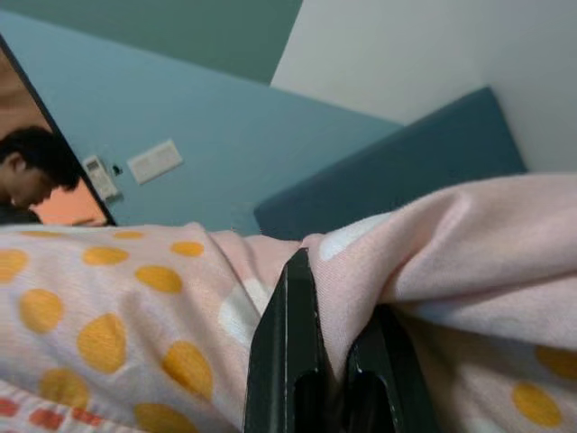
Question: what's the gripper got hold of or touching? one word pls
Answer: Fabric

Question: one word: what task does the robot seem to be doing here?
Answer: Folding

Question: Check whether the distance from the camera to point x=217, y=251 exceeds 30 cm. Answer in JSON.
Answer: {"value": false}

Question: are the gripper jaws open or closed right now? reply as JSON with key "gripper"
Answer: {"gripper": "closed"}

